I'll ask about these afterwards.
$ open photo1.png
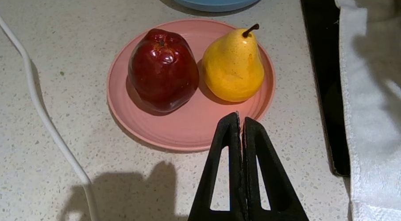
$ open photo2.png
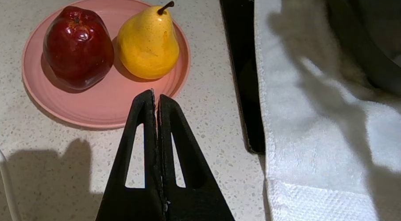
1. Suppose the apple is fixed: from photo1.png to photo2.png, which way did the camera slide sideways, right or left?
Right
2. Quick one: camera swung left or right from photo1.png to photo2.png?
Right
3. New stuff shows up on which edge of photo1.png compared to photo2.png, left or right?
Left
